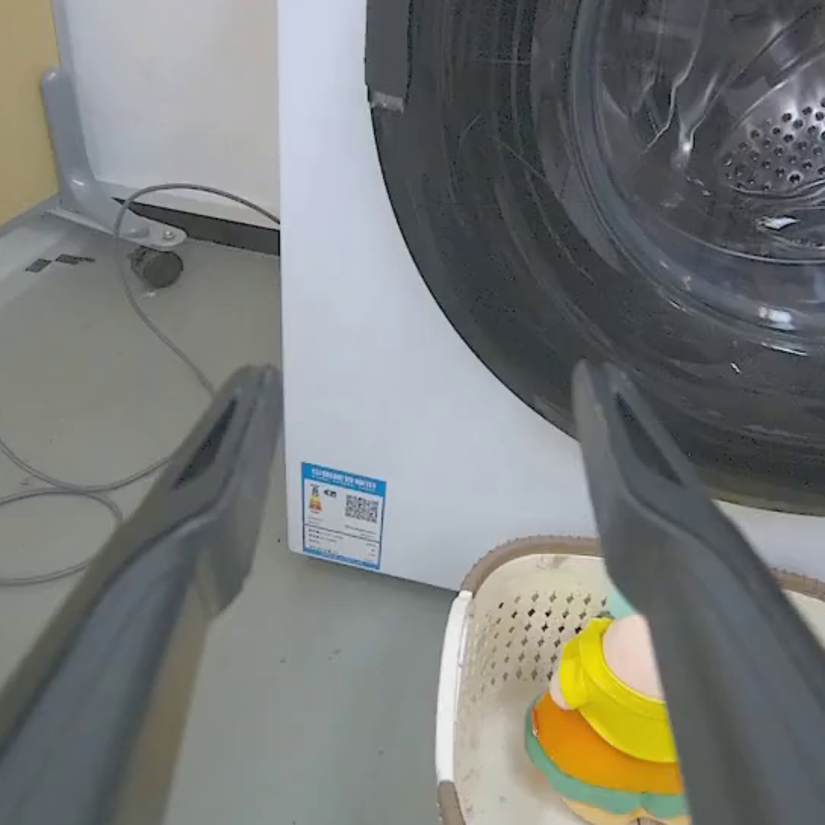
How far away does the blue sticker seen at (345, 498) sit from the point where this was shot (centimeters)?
58.7 cm
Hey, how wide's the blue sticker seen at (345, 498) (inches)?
2.7 in
